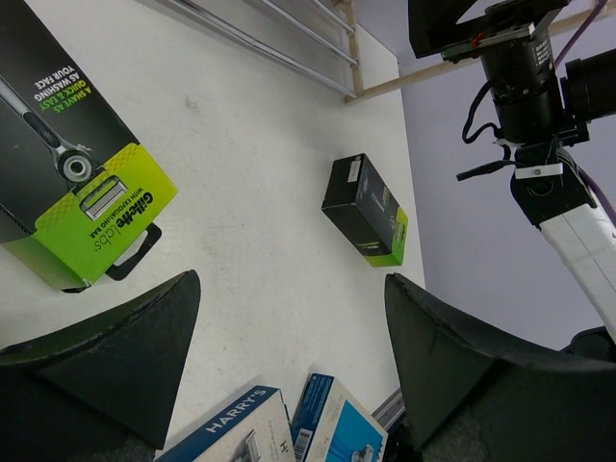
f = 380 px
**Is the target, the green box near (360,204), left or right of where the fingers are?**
Right.

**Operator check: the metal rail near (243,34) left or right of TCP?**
Left.

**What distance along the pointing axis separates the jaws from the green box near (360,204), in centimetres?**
29.2 centimetres.

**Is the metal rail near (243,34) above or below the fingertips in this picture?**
Above.

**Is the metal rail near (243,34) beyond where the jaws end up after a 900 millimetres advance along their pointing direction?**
No.

